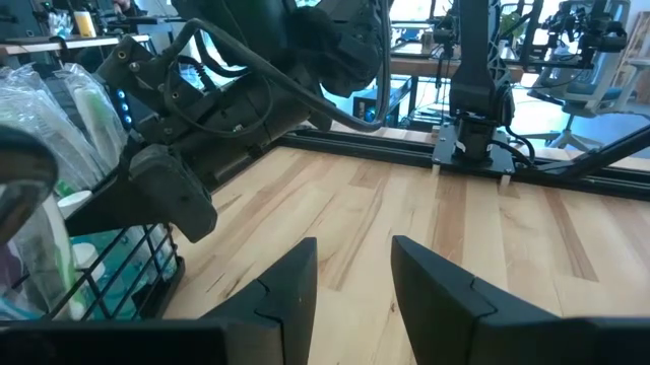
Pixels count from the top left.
Question: how much further does the gripper need to advance to be level with the white cap near (68, 204)
Use centimeters. Use a full sentence.
Answer: To be level with the white cap near (68, 204), the gripper must still advance 11.3 cm.

Question: Does aligning the hand with the white cap near (68, 204) involve moving right? (yes/no)
Answer: No

